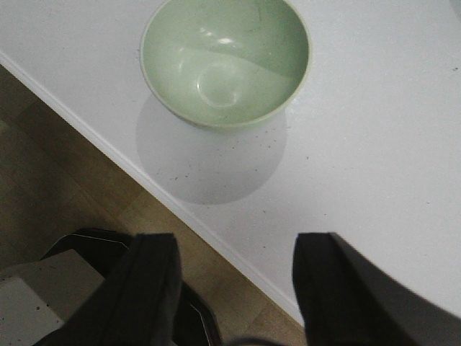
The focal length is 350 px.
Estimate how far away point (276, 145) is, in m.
0.322
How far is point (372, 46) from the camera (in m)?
0.355
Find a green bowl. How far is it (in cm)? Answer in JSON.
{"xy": [225, 61], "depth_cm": 33.3}
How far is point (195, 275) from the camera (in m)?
1.109
